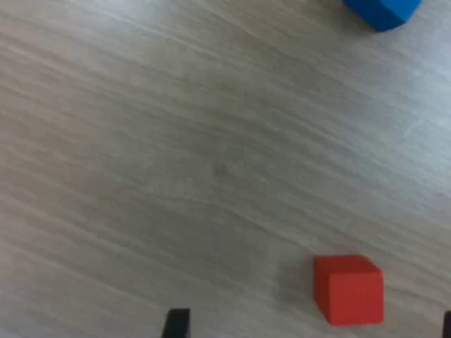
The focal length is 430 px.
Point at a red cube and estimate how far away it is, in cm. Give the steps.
Pixel: (348, 281)
Endpoints: (348, 255), (349, 324)
Span in the image = sqrt((349 - 348)^2 + (324 - 255)^2) = 69 px
Real span ≈ 3.4 cm
Distance from the camera = focal length * real span / span in the image = 430 * 3.4 / 69 = 21.2 cm
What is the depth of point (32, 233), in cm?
20.9
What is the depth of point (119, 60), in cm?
20.3
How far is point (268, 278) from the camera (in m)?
0.222
